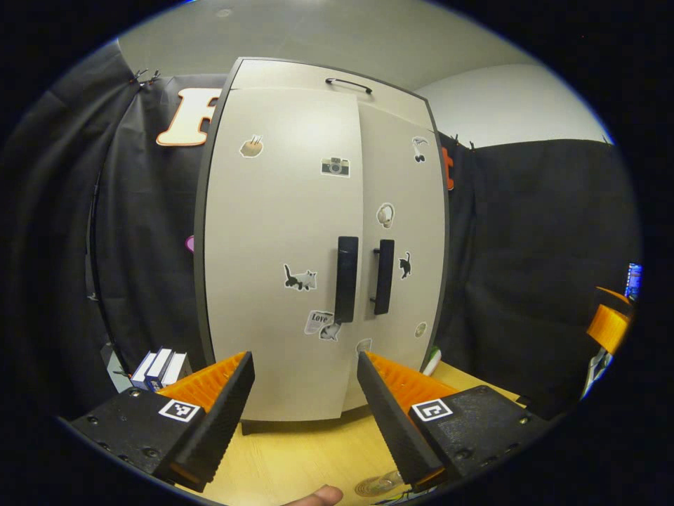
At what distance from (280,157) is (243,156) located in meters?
0.058

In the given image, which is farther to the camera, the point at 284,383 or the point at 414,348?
the point at 414,348

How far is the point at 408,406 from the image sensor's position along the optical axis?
80 millimetres

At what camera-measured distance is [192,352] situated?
1.924ft

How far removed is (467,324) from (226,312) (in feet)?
3.928

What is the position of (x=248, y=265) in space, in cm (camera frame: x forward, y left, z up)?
(30.8, 12.8, -2.0)

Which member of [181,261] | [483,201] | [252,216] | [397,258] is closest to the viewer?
[252,216]

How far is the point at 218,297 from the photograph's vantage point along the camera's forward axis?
299 mm

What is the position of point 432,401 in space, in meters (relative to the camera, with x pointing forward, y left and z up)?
(0.072, -0.045, -0.073)

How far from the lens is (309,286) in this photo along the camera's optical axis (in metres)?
0.333

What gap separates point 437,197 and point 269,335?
45.6cm

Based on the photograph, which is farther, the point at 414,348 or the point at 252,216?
the point at 414,348

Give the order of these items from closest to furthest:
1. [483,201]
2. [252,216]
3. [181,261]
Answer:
[252,216] < [181,261] < [483,201]

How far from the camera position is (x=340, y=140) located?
33.5 centimetres

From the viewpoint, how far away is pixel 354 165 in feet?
1.129

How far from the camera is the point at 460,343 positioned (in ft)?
3.394

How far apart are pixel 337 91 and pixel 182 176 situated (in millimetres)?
506

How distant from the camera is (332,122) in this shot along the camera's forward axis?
33.1 cm

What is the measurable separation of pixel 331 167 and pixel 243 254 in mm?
205

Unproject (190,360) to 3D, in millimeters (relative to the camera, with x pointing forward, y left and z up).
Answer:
(584, 503, -436)

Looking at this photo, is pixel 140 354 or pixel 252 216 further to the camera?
pixel 140 354

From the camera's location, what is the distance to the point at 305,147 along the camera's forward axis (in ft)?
1.050

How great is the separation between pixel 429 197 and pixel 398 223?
0.111 metres
